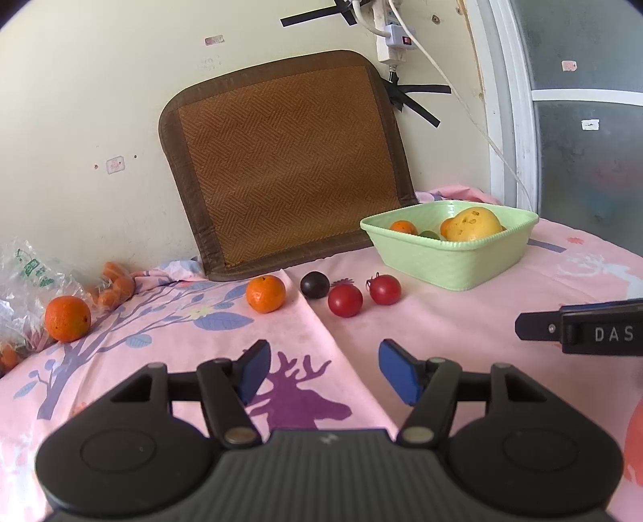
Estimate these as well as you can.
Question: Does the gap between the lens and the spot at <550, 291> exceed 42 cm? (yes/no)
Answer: no

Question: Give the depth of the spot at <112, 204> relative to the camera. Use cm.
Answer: 40.0

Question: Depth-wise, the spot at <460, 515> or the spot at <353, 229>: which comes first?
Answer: spot at <460, 515>

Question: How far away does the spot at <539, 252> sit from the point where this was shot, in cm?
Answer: 31.5

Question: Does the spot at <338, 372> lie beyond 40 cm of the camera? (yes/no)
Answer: no

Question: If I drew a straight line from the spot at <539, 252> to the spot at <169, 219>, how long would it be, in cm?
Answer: 55.6

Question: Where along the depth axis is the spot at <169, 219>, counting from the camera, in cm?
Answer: 44.5

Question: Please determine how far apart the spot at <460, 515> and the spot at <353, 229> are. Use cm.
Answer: 47.1

